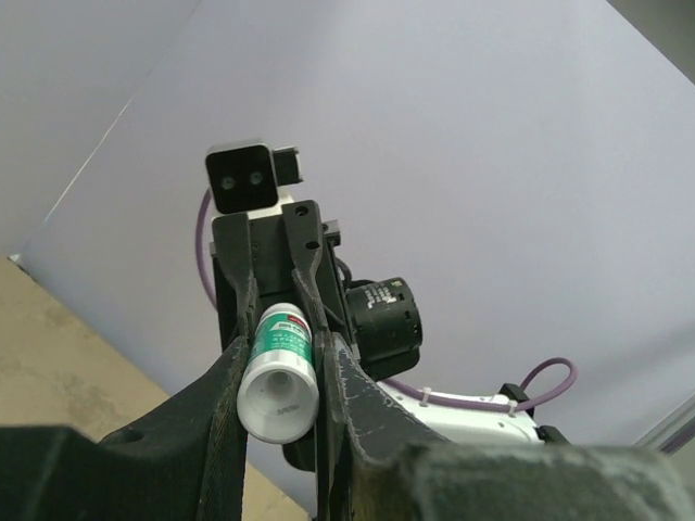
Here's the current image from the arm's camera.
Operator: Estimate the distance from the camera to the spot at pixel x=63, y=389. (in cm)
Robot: 63.8 centimeters
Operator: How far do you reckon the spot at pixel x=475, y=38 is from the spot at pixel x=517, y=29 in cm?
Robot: 6.2 centimeters
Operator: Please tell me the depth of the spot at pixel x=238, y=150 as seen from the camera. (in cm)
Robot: 29.8 centimeters
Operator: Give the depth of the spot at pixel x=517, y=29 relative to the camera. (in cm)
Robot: 71.4 centimeters
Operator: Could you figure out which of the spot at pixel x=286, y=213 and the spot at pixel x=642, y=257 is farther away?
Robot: the spot at pixel x=642, y=257
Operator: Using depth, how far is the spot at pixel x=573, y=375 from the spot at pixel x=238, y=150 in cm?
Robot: 70.7 centimeters
